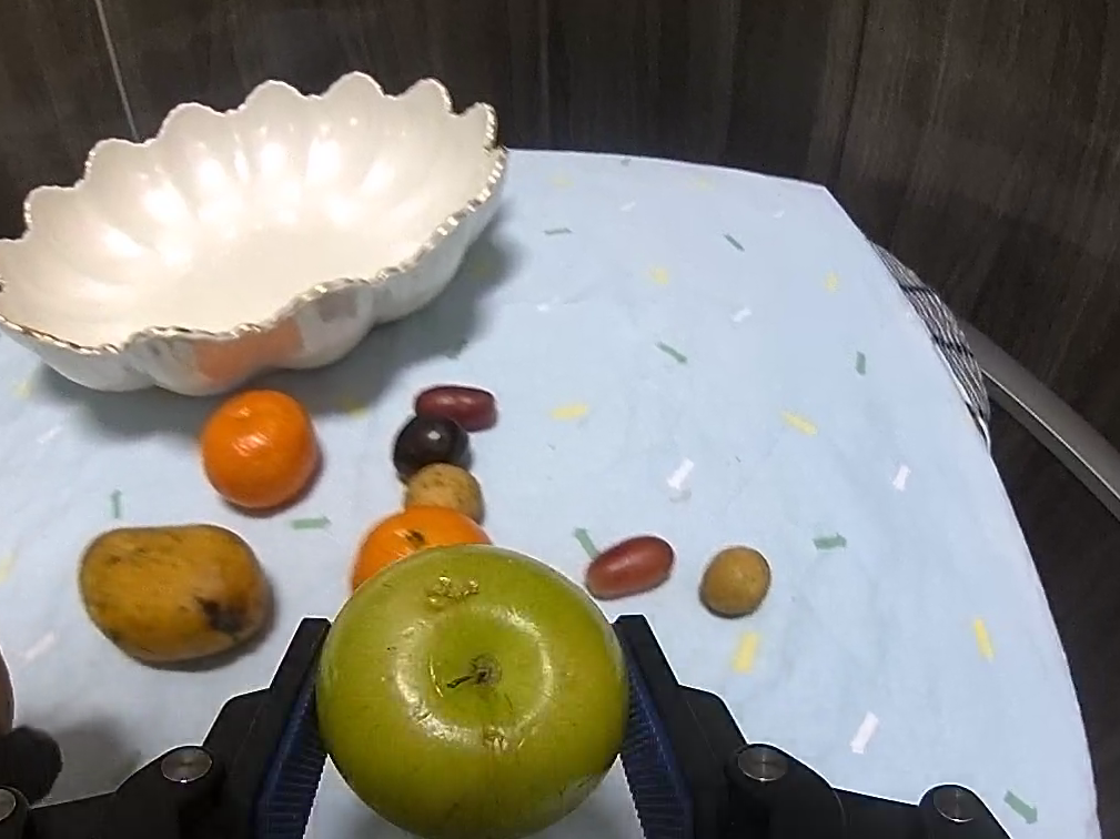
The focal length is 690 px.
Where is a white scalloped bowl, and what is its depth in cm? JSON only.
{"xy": [253, 238], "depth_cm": 39.1}
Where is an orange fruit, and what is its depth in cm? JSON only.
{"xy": [260, 447], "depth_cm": 23.9}
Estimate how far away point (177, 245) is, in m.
0.39
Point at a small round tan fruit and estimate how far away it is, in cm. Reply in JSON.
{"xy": [735, 583], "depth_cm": 20.0}
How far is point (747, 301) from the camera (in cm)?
32.1
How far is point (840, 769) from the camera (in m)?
0.17
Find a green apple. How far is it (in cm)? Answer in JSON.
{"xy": [470, 673], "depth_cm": 8.6}
